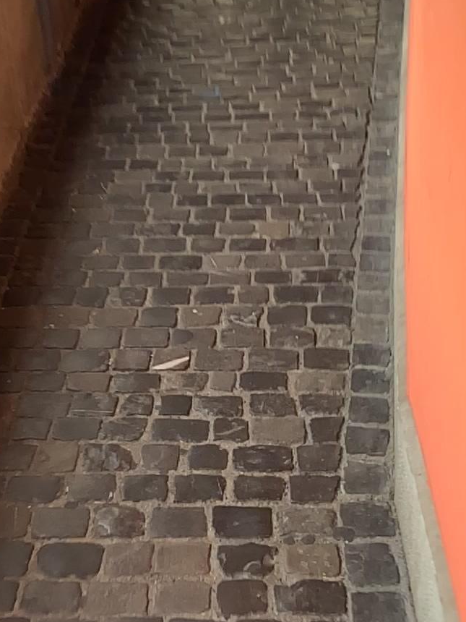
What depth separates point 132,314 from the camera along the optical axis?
8.96 feet

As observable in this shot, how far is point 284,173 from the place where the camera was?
11.1 feet

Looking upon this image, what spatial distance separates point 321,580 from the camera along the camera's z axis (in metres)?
1.96

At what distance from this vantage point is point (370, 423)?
7.68 ft

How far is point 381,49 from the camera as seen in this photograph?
4302 mm

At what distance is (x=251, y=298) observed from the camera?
2.77 meters

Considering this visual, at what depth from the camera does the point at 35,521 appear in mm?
2113

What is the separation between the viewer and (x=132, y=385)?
8.12 feet

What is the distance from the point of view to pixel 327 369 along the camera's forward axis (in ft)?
8.19
